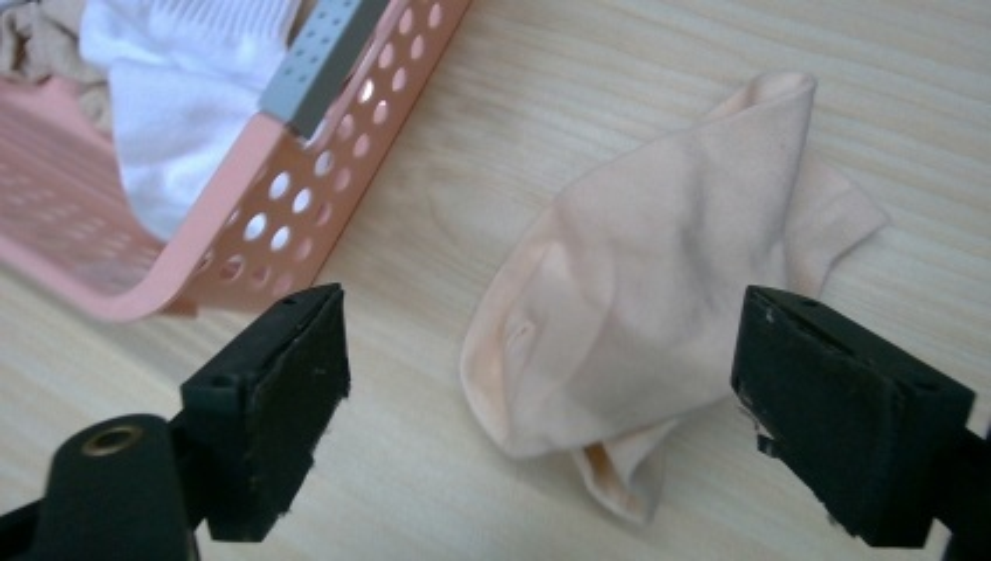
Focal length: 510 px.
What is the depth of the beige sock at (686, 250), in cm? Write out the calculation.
True span ≈ 16.4 cm
Endpoints: (525, 455), (815, 88)
Span in the image = √((815 − 525)² + (455 − 88)²) = 468 px
Distance from the camera = focal length × true span / span in the image = 510 × 16.4 / 468 = 17.9 cm
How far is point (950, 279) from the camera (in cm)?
17.6
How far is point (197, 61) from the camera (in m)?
0.204
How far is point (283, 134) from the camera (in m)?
0.132
